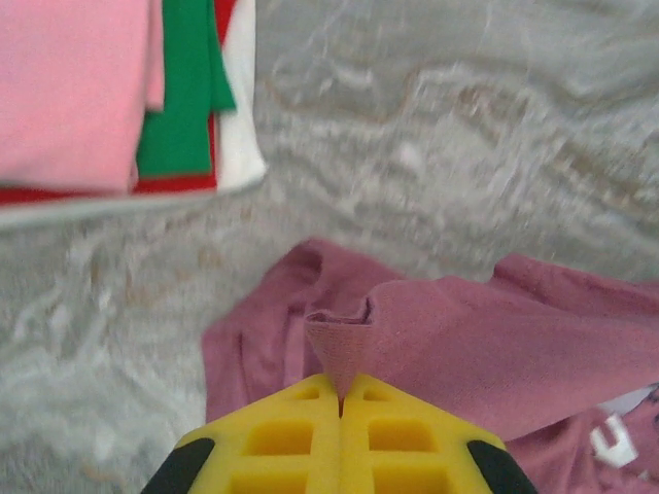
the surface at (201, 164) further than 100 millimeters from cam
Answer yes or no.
yes
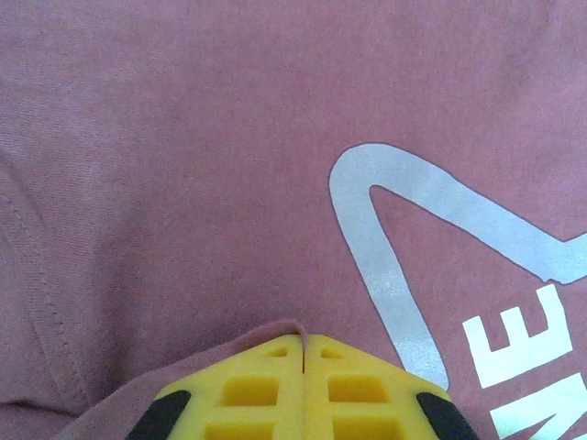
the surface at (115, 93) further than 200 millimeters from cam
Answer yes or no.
no
